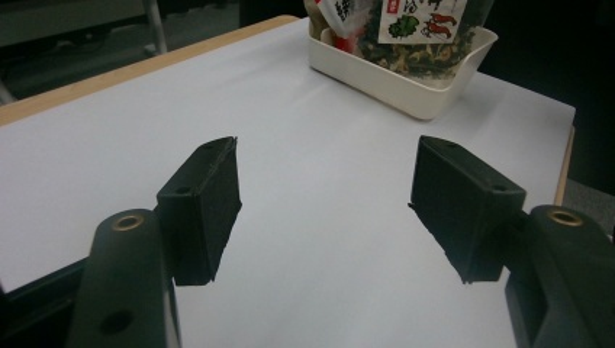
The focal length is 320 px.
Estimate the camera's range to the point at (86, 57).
approx. 70.1 in
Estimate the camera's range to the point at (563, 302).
approx. 2.1 in
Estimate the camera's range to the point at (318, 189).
approx. 12.3 in
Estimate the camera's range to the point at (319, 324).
approx. 8.7 in
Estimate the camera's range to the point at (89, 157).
approx. 12.3 in
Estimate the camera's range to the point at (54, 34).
approx. 56.1 in
